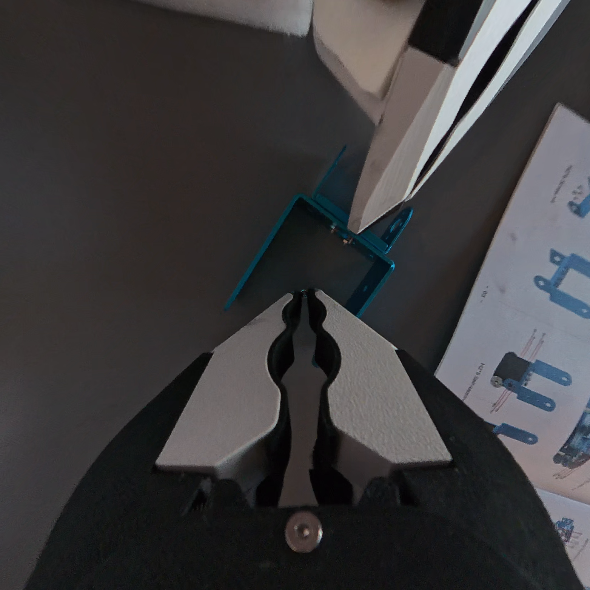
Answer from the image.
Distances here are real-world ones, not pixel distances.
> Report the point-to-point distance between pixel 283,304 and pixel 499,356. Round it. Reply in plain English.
Taking depth into account, pixel 283,304 and pixel 499,356 are 14 cm apart.
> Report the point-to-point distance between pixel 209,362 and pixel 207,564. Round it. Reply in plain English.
Taking depth into account, pixel 209,362 and pixel 207,564 are 5 cm apart.
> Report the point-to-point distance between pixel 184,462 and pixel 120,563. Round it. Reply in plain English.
Taking depth into account, pixel 184,462 and pixel 120,563 are 2 cm apart.
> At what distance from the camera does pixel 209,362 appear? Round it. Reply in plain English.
Relative to the camera, pixel 209,362 sits at a depth of 9 cm.
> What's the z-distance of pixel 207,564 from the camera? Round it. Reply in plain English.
Pixel 207,564 is at a depth of 4 cm.
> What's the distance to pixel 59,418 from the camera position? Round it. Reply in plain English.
In this image, the depth of pixel 59,418 is roughly 16 cm.
